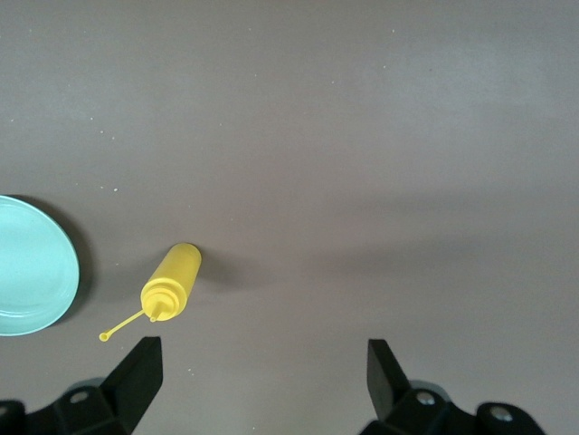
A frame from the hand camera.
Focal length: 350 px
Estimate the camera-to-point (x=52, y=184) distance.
18.4 inches
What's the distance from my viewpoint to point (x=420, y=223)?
20.6 inches
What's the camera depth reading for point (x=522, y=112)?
19.7 inches
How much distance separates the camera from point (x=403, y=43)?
18.3 inches
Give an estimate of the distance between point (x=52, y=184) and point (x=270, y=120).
12.0 inches
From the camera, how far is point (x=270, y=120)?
18.6 inches
